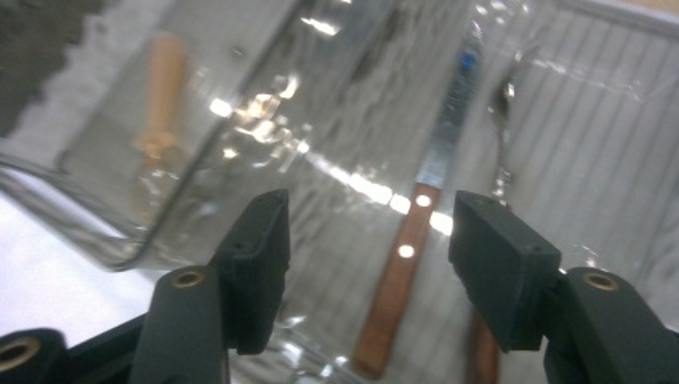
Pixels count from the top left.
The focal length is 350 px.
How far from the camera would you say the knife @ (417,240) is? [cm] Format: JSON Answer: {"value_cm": 18.2}
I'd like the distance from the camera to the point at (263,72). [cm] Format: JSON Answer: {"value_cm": 14.2}
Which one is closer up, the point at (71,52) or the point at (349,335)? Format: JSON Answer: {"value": "point at (349,335)"}
